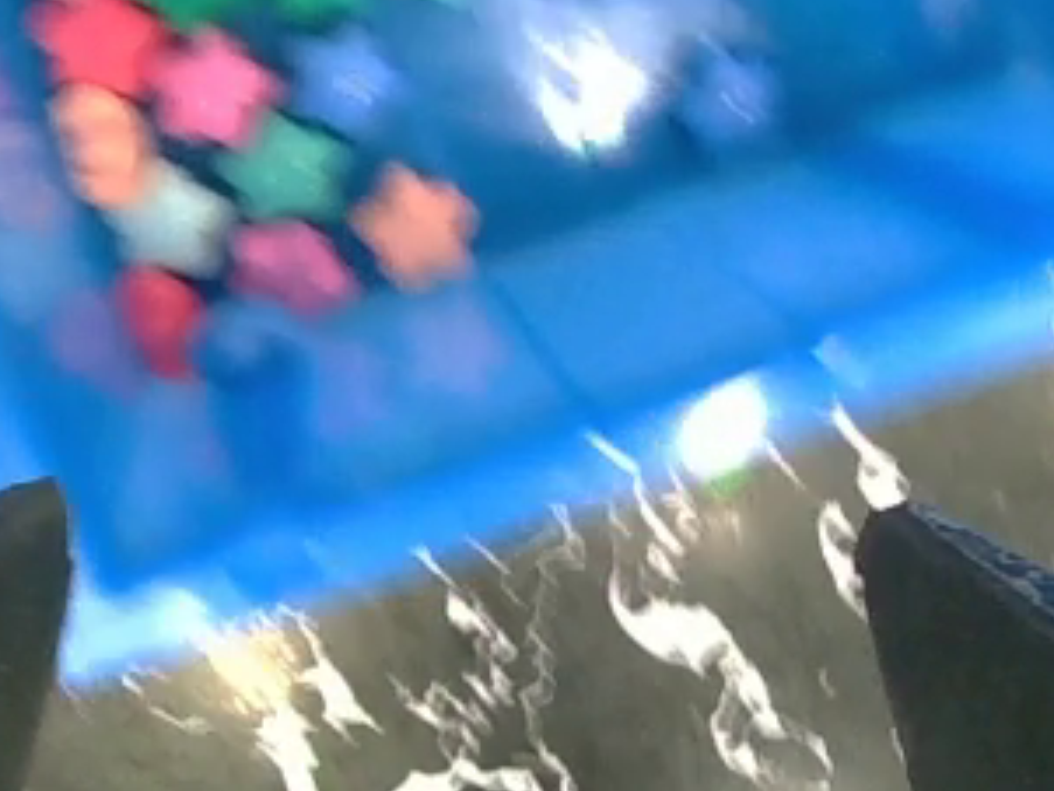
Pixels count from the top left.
The real-world width of one of the candies is close to 22 millimetres.
The candies are at a depth of 273 millimetres.
